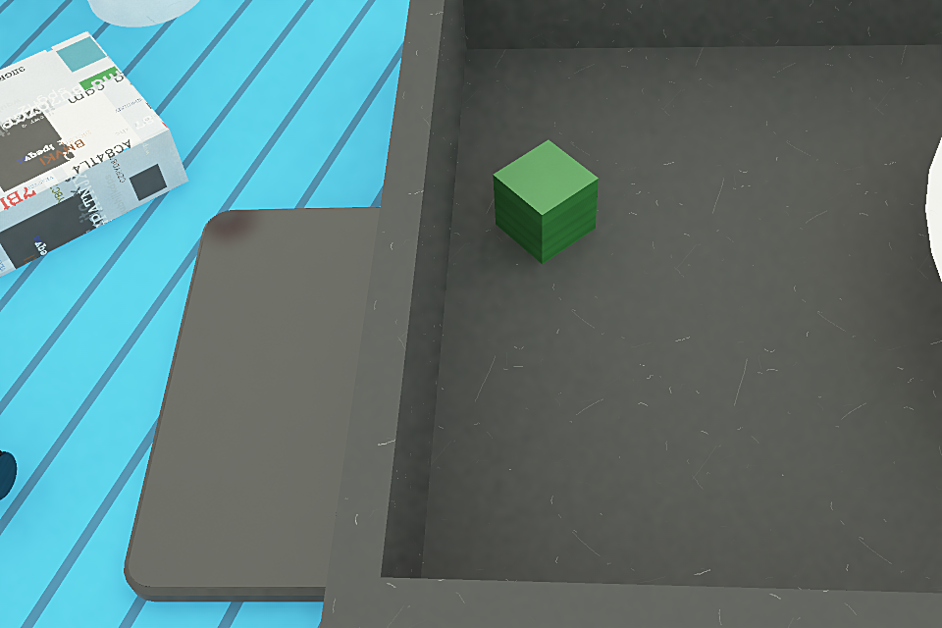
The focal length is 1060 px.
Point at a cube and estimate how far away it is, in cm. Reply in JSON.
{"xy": [546, 201], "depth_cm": 37.0}
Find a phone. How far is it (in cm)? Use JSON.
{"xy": [256, 410], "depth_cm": 34.9}
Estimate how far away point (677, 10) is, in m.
0.442
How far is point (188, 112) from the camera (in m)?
0.453
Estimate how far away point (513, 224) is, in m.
0.388
